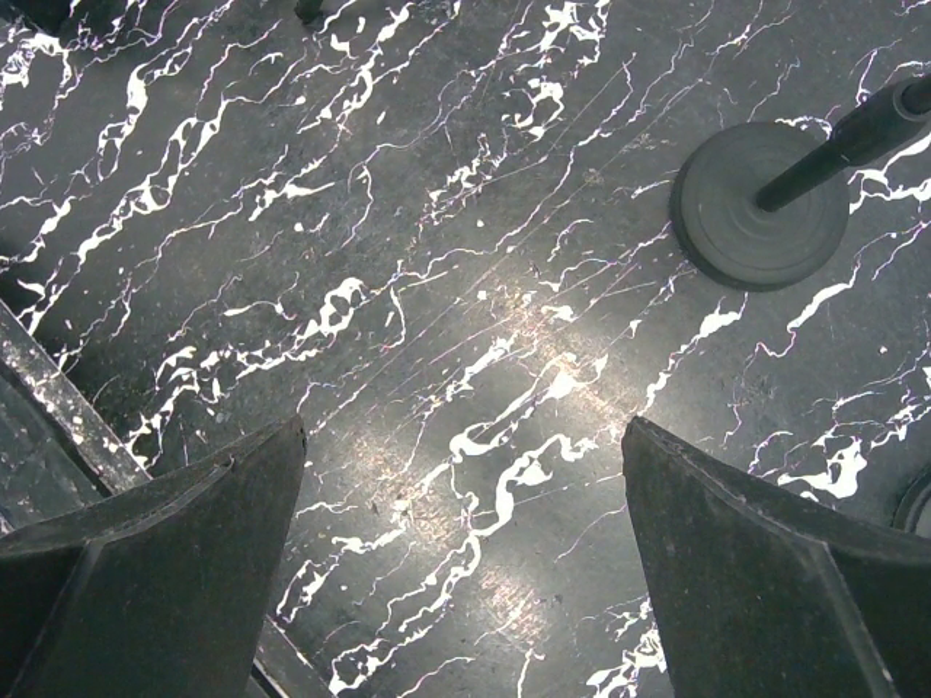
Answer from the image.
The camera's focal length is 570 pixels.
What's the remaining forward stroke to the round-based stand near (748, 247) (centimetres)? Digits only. 20.3
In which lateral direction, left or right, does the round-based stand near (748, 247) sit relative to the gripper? right
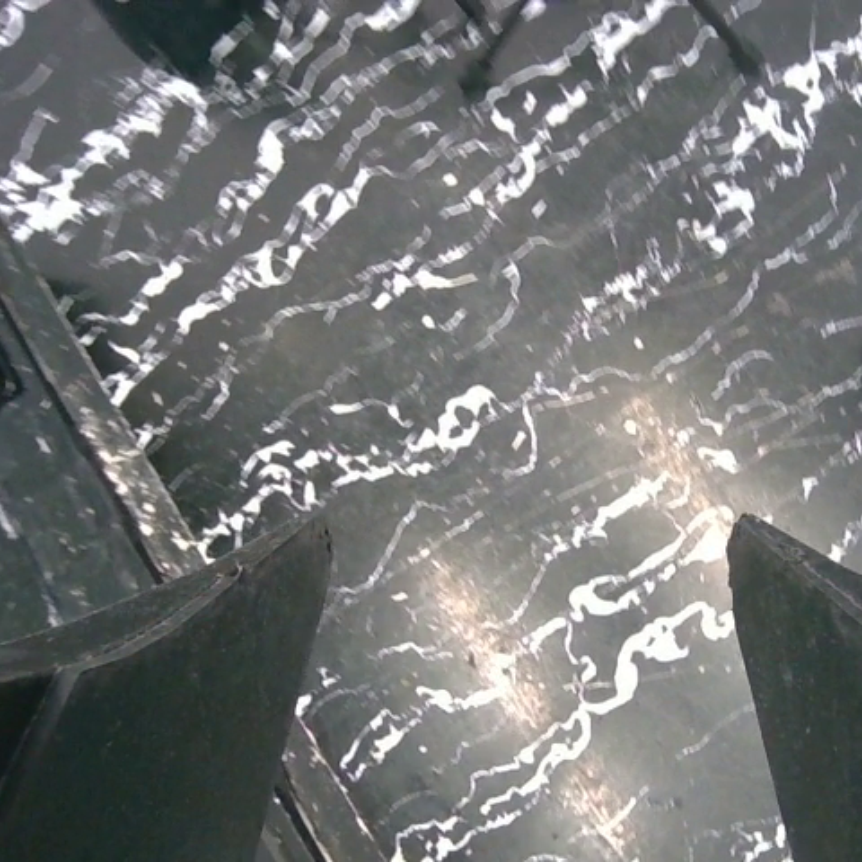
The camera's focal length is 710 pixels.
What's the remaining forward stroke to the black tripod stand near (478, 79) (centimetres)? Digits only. 37.5
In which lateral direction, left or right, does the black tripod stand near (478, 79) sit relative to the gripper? left
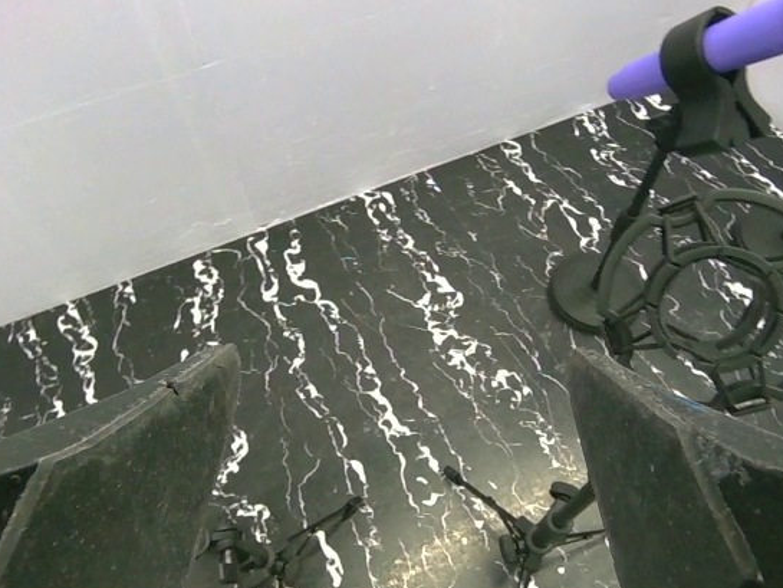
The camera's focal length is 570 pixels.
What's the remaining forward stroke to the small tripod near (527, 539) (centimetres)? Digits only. 5.5
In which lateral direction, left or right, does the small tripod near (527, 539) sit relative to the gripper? right
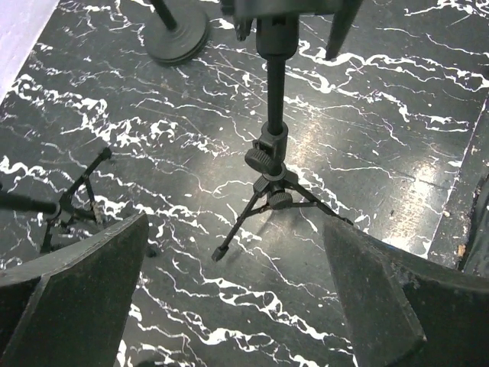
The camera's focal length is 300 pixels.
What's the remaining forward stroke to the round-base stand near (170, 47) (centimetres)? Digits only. 36.6
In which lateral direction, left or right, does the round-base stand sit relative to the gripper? left
